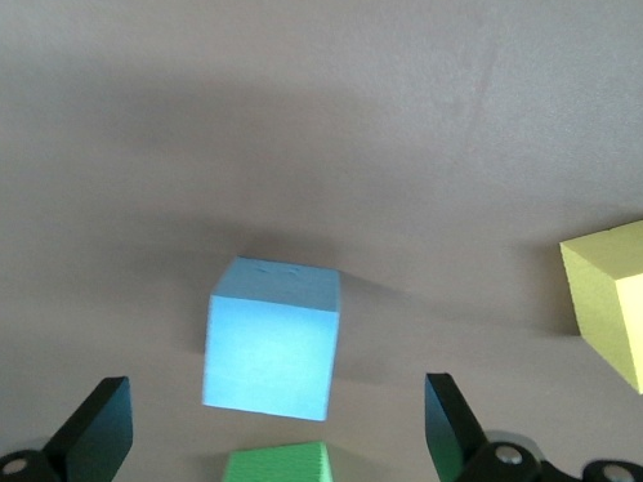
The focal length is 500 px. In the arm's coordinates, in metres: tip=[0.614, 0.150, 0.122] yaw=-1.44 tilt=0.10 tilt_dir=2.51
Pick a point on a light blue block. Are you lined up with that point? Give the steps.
Light blue block: pixel (275, 309)
Spot straight below the gripper: (299, 292)
Offset right in the image ≈ -0.010 m
Offset up in the image ≈ -0.005 m
Image right, in the arm's axes = (cos(yaw), sin(yaw)) = (cos(-1.44), sin(-1.44)) = (0.130, -0.991)
Image up, in the arm's axes = (-sin(yaw), cos(yaw)) = (0.991, 0.130)
Move = offset right · image right + offset up · image up = -0.010 · (0.130, -0.991) + (-0.005) · (0.991, 0.130) = (-0.006, 0.009) m
Goal = tip + move = (0.614, 0.150) + (-0.006, 0.009) = (0.608, 0.159) m
Distance to move = √((-0.006)² + 0.009²) = 0.011 m
Lined up (within 0.02 m)? 0.011 < 0.02, so yes
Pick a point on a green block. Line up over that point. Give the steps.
Green block: pixel (277, 477)
Spot straight below the gripper: (299, 292)
Offset right in the image ≈ -0.016 m
Offset up in the image ≈ -0.123 m
Image right, in the arm's axes = (cos(yaw), sin(yaw)) = (cos(-1.44), sin(-1.44)) = (0.130, -0.991)
Image up, in the arm's axes = (-sin(yaw), cos(yaw)) = (0.991, 0.130)
Move = offset right · image right + offset up · image up = -0.016 · (0.130, -0.991) + (-0.123) · (0.991, 0.130) = (-0.124, 0.000) m
Goal = tip + move = (0.614, 0.150) + (-0.124, 0.000) = (0.490, 0.150) m
Distance to move = √((-0.124)² + 0.000²) = 0.124 m
Already lined up (within 0.02 m)? 0.124 ≥ 0.02, so no
